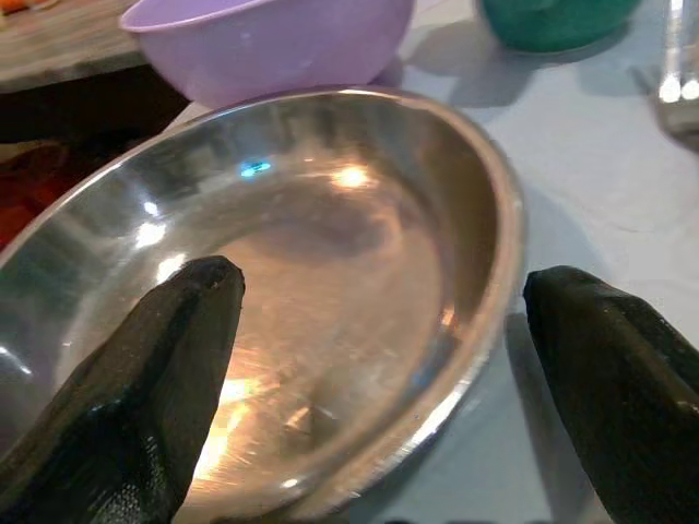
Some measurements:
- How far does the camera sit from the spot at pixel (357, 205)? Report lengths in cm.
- 16.3 cm.
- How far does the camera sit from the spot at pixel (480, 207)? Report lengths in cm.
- 11.9 cm.
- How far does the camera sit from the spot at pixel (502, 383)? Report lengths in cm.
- 10.2 cm.
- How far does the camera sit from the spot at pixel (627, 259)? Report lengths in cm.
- 11.4 cm.
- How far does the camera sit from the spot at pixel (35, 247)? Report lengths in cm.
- 15.9 cm.
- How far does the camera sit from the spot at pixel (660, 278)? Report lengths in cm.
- 10.8 cm.
